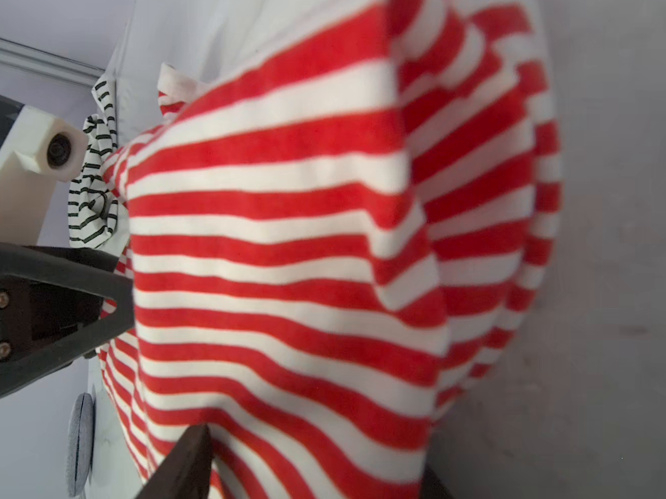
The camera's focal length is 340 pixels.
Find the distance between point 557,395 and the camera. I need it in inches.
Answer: Approx. 2.9 in
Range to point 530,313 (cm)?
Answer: Approx. 7.8 cm
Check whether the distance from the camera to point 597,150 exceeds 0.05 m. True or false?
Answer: True
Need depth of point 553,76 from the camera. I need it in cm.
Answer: Approx. 7.3 cm
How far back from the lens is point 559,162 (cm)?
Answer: Approx. 7.2 cm
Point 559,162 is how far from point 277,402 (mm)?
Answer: Approx. 73 mm
